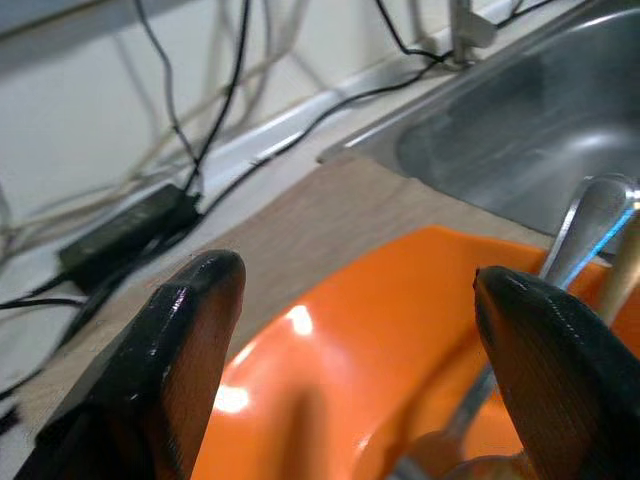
The distance from the camera to the black power brick at pixel <124, 232> is 37.2 cm.
Checking the spot at pixel <135, 328> against the spot at pixel <207, 206>, the farther from the camera turns out to be the spot at pixel <207, 206>.
The camera is separated from the spot at pixel <542, 288> by 7.9 cm.
Along the optical axis, the spot at pixel <520, 60> is offset behind the spot at pixel <401, 457> by 35.3 cm.
A string stretched from the black power brick at pixel <124, 232> to the spot at pixel <207, 206> would measure 8.5 cm.
From the lens, the spot at pixel <92, 67> is about 36.2 cm away.
From the lens, the spot at pixel <138, 18> is about 36.6 cm away.
Going straight from the spot at pixel <542, 288> to the spot at pixel <520, 60> covers 54.3 cm.
